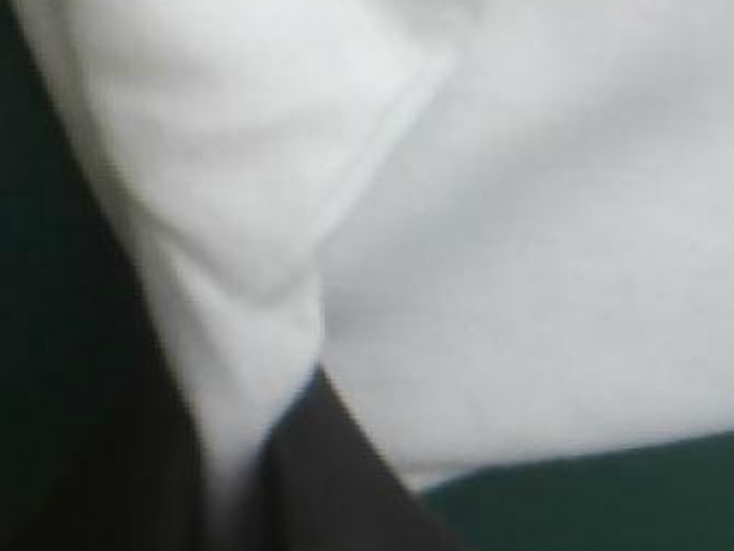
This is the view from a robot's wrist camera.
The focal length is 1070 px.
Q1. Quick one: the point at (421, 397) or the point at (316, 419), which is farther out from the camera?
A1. point at (421, 397)

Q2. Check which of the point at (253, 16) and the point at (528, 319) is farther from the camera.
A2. point at (528, 319)

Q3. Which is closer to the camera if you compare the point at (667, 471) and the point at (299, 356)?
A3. point at (299, 356)

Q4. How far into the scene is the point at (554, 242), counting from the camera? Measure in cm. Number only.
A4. 12.4

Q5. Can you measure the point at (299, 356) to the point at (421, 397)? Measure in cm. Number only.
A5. 2.1

